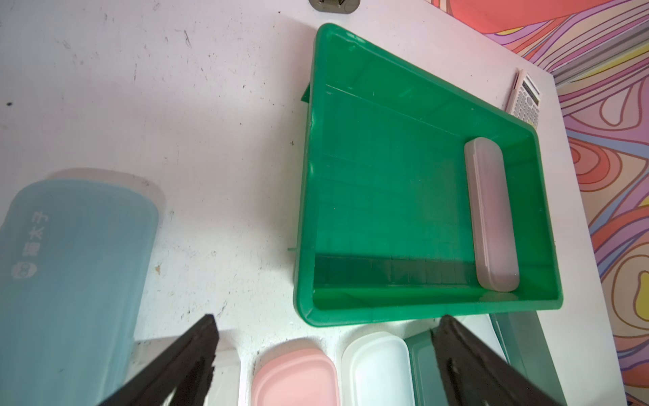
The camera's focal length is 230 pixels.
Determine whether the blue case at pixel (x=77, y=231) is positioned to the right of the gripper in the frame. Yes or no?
No
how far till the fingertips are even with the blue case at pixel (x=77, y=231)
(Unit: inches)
To be level with the blue case at pixel (x=77, y=231), the gripper must still advance 2.4 inches.
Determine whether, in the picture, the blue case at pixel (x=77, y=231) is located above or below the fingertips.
The blue case at pixel (x=77, y=231) appears above the fingertips in the picture.
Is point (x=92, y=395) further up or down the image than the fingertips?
Point (x=92, y=395) is further down in the image.
